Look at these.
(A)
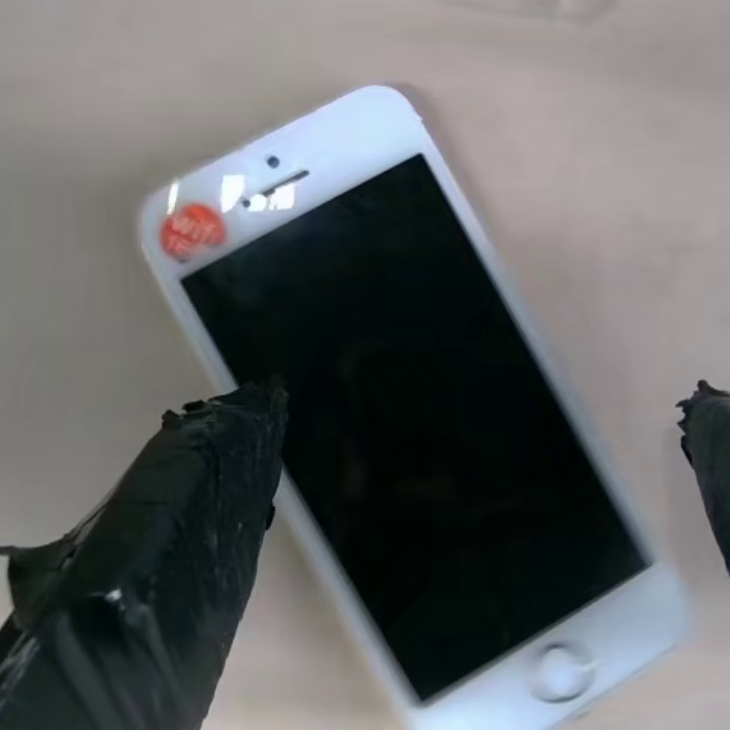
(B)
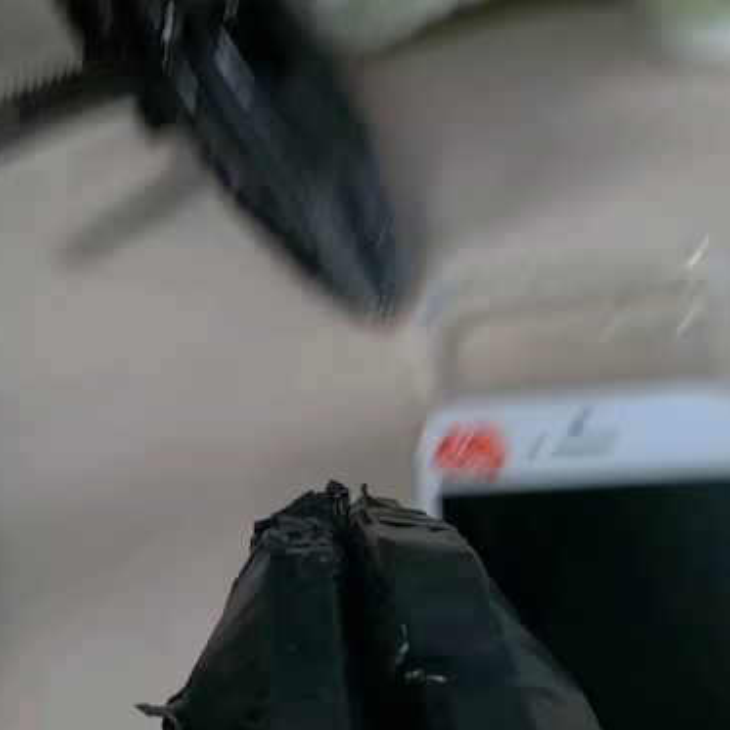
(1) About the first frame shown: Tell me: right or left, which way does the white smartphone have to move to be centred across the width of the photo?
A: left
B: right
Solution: A
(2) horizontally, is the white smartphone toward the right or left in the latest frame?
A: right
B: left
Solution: A
